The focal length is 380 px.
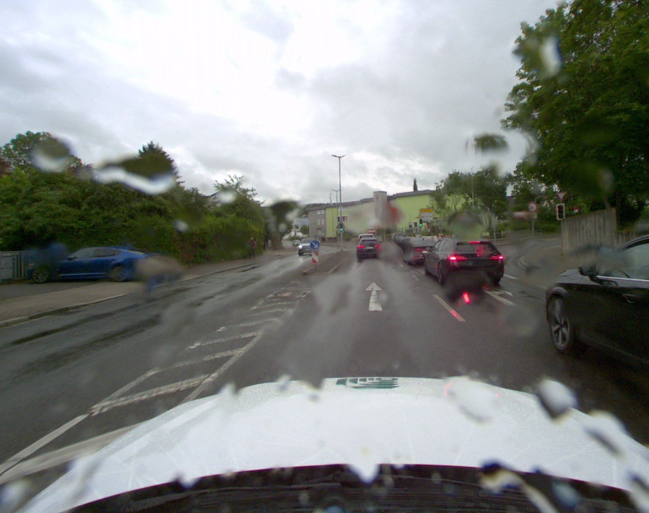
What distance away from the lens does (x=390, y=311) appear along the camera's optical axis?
7571 millimetres

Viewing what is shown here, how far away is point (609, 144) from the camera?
14.7 metres

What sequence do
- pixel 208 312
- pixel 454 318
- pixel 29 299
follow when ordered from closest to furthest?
pixel 208 312 < pixel 454 318 < pixel 29 299

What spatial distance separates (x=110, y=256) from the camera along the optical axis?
1591 cm

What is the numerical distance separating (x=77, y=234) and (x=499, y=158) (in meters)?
65.1

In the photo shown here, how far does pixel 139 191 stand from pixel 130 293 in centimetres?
872

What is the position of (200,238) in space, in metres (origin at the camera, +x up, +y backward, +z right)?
(1.15, -24.15, -7.48)

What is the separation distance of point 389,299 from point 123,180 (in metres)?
17.6

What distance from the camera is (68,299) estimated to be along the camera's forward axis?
11725mm

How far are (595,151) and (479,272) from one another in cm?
765

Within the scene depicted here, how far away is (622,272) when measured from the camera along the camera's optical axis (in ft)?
12.4

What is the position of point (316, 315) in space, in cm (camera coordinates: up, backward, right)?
(-112, -753, -11)

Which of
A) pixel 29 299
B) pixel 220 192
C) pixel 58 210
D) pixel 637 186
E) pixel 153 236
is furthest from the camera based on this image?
pixel 220 192

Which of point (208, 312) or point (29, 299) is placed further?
point (29, 299)

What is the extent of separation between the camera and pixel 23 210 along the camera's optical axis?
17.8 meters

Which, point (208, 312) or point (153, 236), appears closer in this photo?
point (208, 312)

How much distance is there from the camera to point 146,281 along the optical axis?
627 inches

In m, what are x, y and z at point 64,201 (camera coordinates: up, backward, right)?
(2.56, -18.72, -11.87)

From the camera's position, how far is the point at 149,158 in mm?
71944

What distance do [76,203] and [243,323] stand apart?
53.0ft

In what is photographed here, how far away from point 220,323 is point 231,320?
0.29m

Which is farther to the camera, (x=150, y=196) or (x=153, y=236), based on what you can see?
(x=150, y=196)

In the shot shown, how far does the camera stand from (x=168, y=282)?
15981 mm
